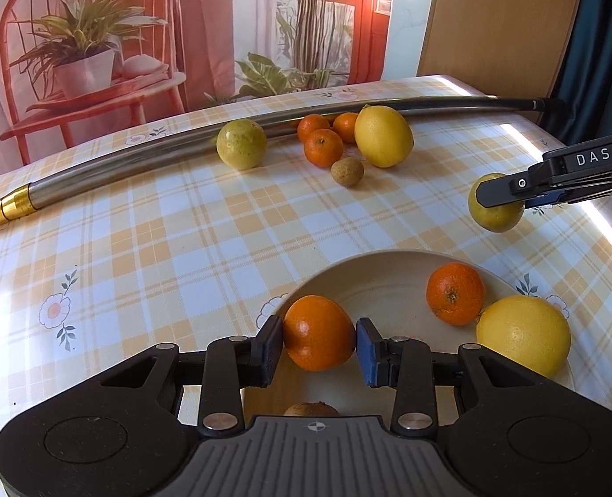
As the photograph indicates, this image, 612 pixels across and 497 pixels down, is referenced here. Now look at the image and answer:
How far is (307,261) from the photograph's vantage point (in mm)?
237

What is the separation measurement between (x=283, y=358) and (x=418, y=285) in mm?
103

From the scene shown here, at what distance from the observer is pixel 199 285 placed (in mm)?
218

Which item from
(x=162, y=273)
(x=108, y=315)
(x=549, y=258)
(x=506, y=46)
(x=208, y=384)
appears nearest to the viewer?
(x=208, y=384)

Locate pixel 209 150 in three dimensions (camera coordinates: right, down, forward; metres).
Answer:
(-0.099, -0.099, 0.316)

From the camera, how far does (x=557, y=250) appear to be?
25.4 centimetres

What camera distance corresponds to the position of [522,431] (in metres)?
0.049

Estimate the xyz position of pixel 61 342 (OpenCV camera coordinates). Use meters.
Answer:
(-0.170, 0.066, 0.176)

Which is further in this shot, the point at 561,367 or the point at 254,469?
the point at 561,367

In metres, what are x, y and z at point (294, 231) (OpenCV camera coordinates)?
(-0.009, -0.013, 0.256)

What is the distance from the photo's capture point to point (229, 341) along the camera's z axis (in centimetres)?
10.1

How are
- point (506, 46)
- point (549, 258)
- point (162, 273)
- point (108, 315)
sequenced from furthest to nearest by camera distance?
1. point (506, 46)
2. point (549, 258)
3. point (162, 273)
4. point (108, 315)

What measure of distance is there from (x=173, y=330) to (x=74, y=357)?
3.00 inches

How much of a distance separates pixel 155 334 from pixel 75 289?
0.274ft

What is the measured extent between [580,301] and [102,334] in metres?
0.378

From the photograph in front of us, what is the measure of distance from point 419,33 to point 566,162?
1.178 m

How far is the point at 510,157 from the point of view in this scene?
0.362 meters

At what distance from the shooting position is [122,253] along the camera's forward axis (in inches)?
9.11

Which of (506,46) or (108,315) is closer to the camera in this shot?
(108,315)

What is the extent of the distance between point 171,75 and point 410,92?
49.3 cm

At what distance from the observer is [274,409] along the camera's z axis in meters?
0.144

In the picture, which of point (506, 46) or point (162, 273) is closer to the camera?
point (162, 273)

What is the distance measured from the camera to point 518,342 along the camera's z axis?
146 mm
